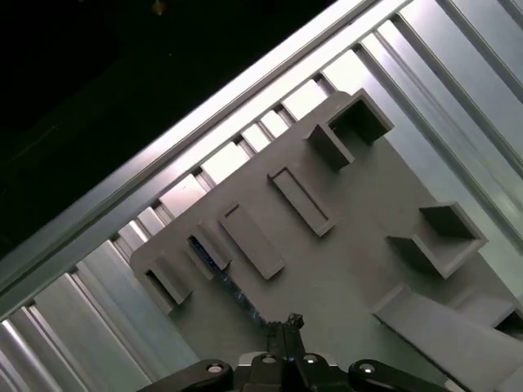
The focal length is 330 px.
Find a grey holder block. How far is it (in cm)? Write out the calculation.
Pixel: (445, 242)
Endpoints: (410, 264), (466, 214)
Span in pixels = √((466 - 410)² + (264 - 214)²) = 75 px
Physical span ≈ 5.1 cm
Distance from the camera = focal length × physical span / span in pixels = 330 × 5.1 / 75 = 22.4 cm
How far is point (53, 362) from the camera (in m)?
0.236
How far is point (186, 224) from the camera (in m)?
0.236
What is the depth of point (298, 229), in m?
0.237
